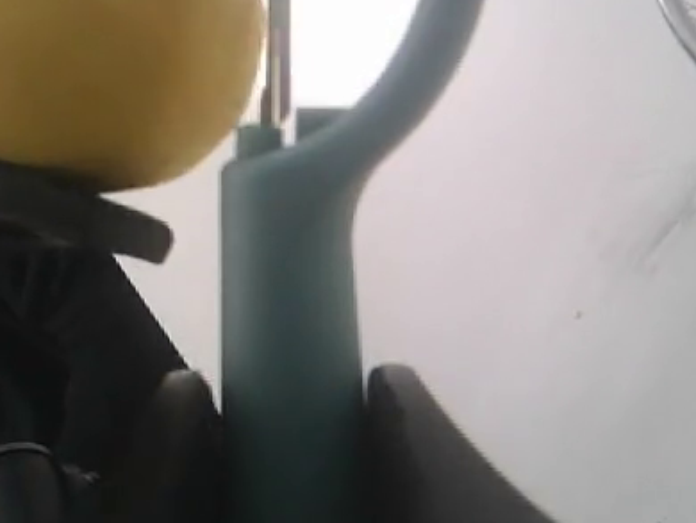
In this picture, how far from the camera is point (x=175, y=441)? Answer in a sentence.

Point (x=175, y=441) has a depth from the camera of 95 mm.

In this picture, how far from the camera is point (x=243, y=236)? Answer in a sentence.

Point (x=243, y=236) has a depth from the camera of 104 mm.

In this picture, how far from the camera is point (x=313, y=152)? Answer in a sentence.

Point (x=313, y=152) has a depth from the camera of 105 mm.

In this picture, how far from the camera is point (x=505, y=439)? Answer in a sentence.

Point (x=505, y=439) has a depth from the camera of 405 mm.

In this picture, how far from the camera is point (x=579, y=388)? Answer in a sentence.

Point (x=579, y=388) has a depth from the camera of 380 mm.

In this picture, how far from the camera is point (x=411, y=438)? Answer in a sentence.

Point (x=411, y=438) has a depth from the camera of 95 mm.

